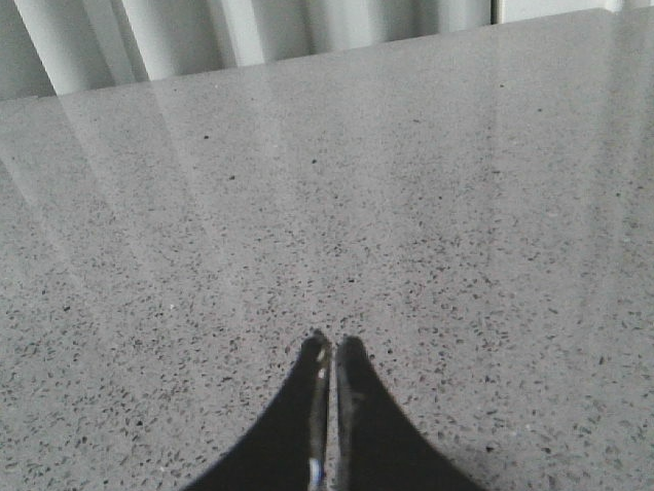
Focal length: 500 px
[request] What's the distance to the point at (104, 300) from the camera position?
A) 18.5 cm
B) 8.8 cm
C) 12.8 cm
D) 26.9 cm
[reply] D
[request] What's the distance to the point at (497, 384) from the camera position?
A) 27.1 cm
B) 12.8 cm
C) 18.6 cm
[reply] C
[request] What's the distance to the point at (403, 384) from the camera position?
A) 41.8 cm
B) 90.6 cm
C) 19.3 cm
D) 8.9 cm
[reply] C
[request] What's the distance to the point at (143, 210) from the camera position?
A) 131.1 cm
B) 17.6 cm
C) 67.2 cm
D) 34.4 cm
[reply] D
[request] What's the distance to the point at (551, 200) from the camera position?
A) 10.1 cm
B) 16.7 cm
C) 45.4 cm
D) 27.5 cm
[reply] D
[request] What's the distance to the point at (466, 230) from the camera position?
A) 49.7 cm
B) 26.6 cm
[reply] B
